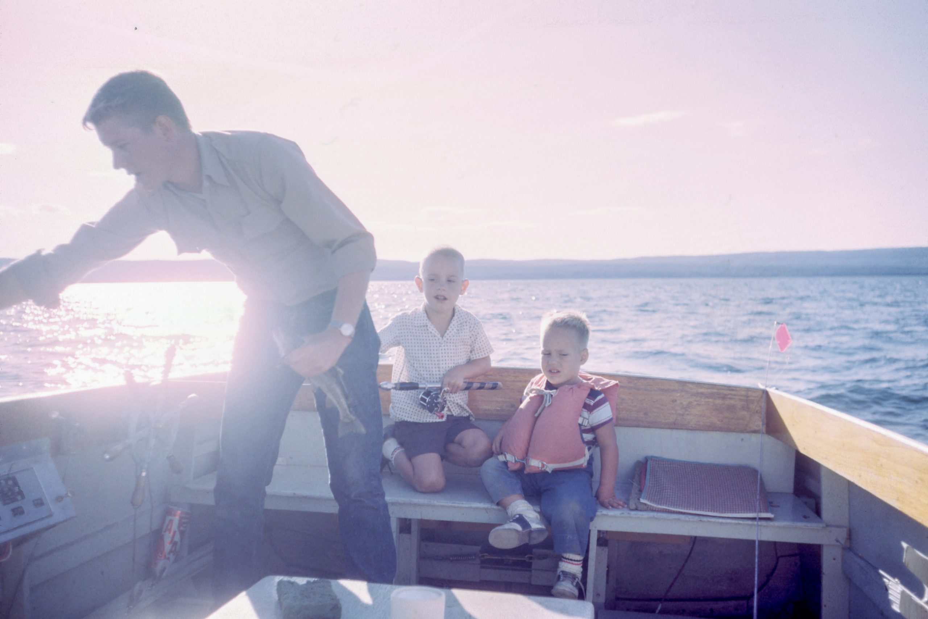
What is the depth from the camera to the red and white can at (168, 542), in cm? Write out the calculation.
Edge pixels: (179, 506), (160, 578)
Physical size parallel to the image plane ≈ 29.5 cm
Size in the image = √((179 − 160)² + (578 − 506)²) = 74 px
Focal length ≈ 630 px
Distance = focal length × physical size / size in the image = 630 × 29.5 / 74 = 251.1 cm
